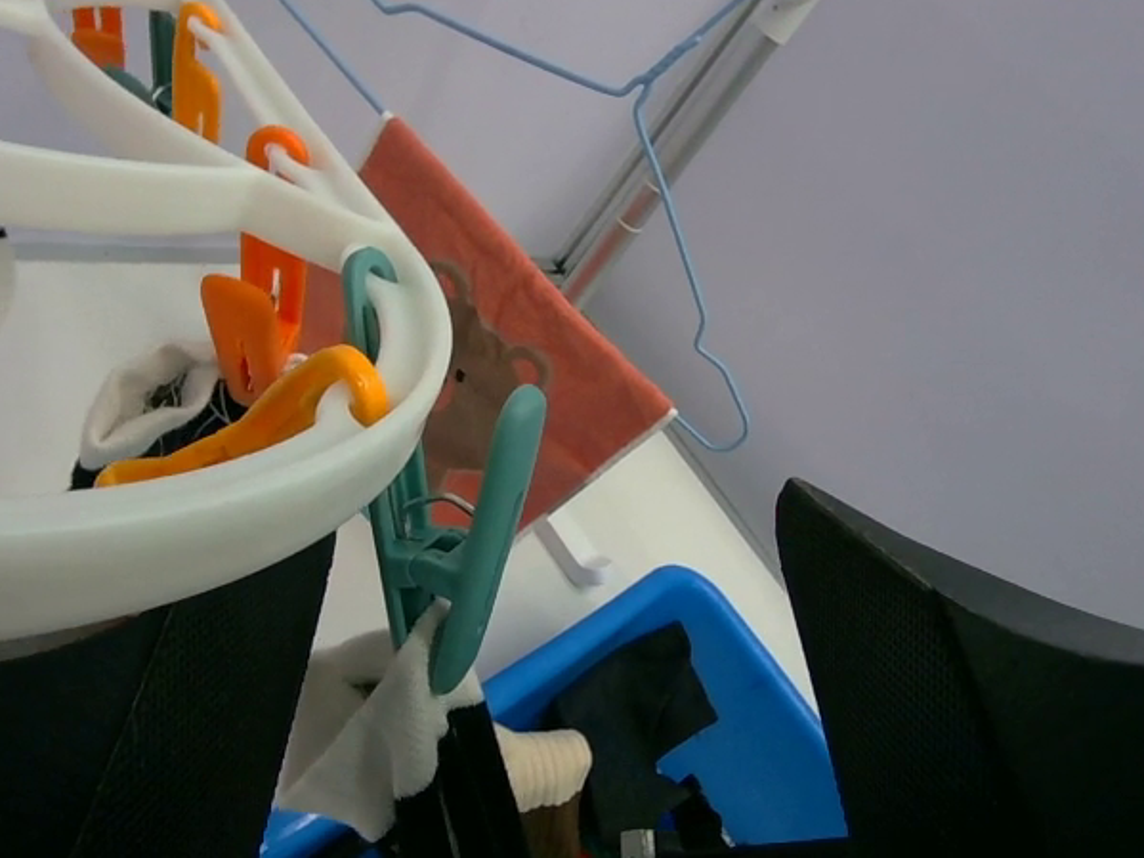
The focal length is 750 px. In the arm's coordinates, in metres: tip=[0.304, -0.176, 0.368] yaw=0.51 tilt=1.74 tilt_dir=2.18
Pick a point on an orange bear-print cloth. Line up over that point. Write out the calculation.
Orange bear-print cloth: at (520, 333)
Going straight down, the gripper lands: below the image
Error right in the image: about 0.066 m
Error up in the image: about 0.309 m
Image right, in the arm's axes = (cos(yaw), sin(yaw)) = (cos(0.51), sin(0.51)) = (0.873, 0.488)
Image up, in the arm's axes = (-sin(yaw), cos(yaw)) = (-0.488, 0.873)
Move = error right * image right + error up * image up = 0.066 * (0.873, 0.488) + 0.309 * (-0.488, 0.873) = (-0.093, 0.302) m
Target = tip + move = (0.304, -0.176) + (-0.093, 0.302) = (0.211, 0.126) m
Length of the move = sqrt((-0.093)^2 + 0.302^2) = 0.316 m
Lined up before the move (within 0.02 m)? 0.316 >= 0.02, so no
